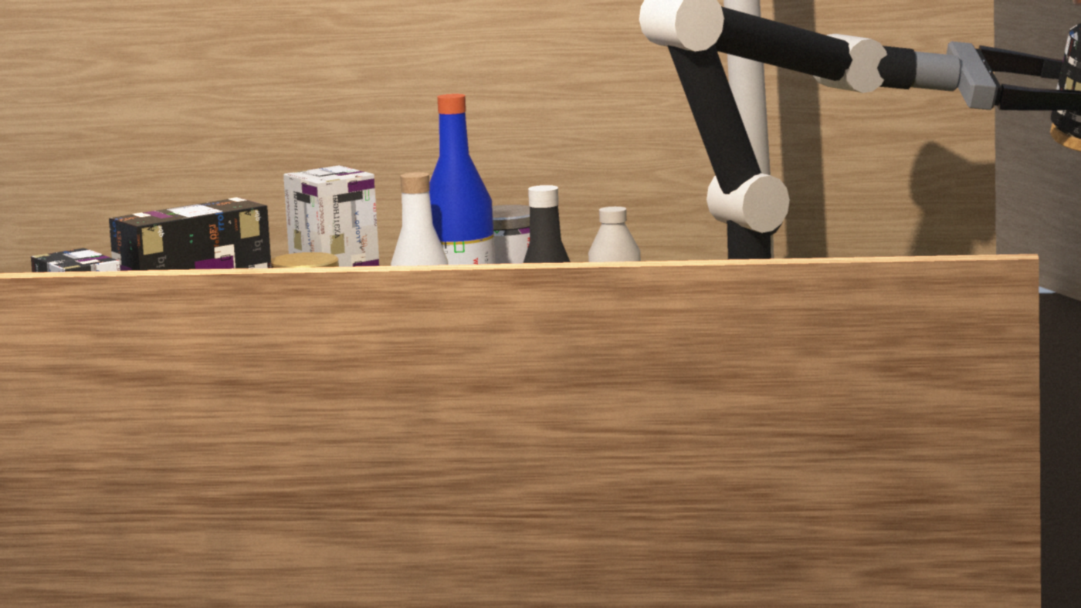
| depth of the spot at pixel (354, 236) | 3.11 metres |
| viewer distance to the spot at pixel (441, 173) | 3.02 metres |
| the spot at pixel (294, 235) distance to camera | 3.14 metres |
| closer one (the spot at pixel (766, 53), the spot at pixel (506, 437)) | the spot at pixel (506, 437) |
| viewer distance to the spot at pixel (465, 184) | 3.02 metres |
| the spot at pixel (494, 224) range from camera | 3.20 metres |
